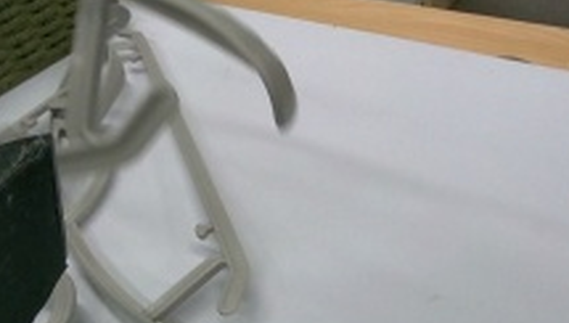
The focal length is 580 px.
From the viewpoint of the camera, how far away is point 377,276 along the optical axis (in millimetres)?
300

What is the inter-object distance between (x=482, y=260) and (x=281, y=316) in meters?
0.106

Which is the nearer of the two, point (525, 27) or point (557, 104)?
point (557, 104)

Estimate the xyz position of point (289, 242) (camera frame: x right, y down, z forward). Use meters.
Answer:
(0.003, 0.045, 0.326)

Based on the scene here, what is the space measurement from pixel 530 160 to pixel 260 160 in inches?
6.57

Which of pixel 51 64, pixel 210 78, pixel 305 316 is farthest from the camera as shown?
pixel 51 64

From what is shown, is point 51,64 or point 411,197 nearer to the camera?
point 411,197

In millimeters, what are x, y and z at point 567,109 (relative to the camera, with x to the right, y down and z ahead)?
(184, -34, 375)

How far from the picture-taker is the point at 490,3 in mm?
1687

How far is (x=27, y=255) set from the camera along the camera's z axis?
0.083 metres

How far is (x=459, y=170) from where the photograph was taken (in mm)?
349

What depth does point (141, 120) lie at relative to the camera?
0.415 m

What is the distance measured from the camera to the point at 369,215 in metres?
0.332

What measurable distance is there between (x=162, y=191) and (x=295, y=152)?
0.090 meters

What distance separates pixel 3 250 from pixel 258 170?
300mm

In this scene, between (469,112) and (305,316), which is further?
(469,112)

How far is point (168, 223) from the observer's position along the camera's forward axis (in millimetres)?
350

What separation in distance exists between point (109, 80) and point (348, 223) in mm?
255

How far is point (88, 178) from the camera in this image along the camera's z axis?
0.391 meters

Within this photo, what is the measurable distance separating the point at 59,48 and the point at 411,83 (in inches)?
12.76

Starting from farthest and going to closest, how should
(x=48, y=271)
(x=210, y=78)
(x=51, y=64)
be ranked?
(x=51, y=64)
(x=210, y=78)
(x=48, y=271)

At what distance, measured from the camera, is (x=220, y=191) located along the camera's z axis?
1.199ft

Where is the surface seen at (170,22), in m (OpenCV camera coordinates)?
(-0.110, -0.134, 0.544)
